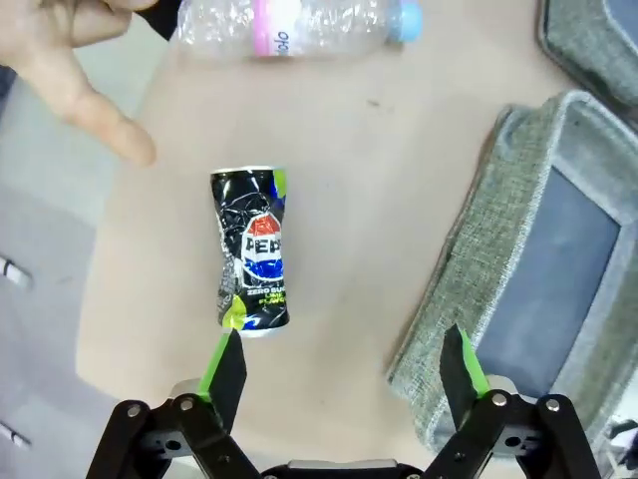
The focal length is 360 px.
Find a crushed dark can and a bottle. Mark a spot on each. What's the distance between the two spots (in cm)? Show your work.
Crushed dark can: at (249, 194), depth ~ 21.4 cm
Bottle: at (222, 29), depth ~ 19.9 cm
Difference in the image plane ~ 11.0 cm
Depth difference = 21.4 - 19.9 = 1.5 cm
Total distance = sqrt(difference in the image plane**2 + depth difference**2) = sqrt(11.0**2 + 1.5**2) = 11.1 cm
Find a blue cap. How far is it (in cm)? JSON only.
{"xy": [409, 30], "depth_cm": 22.2}
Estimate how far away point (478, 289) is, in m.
0.221
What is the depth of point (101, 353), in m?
0.271
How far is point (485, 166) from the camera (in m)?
0.264
